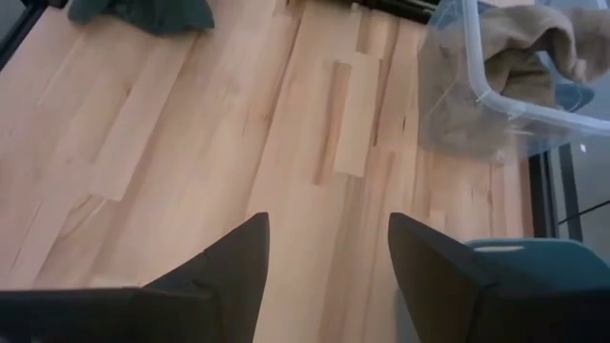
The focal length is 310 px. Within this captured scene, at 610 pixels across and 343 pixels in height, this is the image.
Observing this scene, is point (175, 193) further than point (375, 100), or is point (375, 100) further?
point (375, 100)

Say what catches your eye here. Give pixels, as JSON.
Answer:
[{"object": "denim hat", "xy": [143, 11]}]

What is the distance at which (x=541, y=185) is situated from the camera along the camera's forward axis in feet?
1.439

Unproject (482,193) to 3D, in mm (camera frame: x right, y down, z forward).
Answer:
(252, 29, 432)

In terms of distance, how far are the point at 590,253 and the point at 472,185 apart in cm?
15.5

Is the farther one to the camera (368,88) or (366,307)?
(368,88)

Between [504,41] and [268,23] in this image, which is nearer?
[504,41]

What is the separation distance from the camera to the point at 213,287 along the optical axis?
0.058m

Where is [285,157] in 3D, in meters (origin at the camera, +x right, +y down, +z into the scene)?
(-0.023, -0.020, 0.399)

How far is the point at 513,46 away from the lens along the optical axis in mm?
319

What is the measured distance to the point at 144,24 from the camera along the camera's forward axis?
16.57 inches

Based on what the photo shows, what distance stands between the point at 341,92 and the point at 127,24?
0.315 meters

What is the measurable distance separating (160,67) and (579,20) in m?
0.495

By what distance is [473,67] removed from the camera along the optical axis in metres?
0.313

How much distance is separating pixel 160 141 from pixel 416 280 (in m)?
0.363

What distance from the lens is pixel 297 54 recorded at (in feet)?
1.509

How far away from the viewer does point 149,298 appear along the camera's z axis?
1.40 inches

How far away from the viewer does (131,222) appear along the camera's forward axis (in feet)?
1.114
